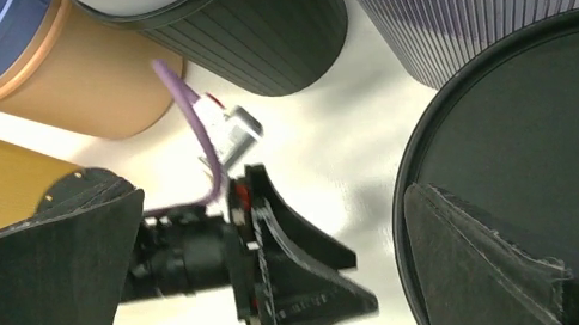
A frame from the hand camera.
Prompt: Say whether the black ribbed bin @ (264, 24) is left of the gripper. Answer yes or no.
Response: yes

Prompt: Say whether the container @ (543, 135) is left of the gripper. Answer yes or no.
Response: no

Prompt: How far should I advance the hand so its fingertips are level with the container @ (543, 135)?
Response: approx. 9.1 cm

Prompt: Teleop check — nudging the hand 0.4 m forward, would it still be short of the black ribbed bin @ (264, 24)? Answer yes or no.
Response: no

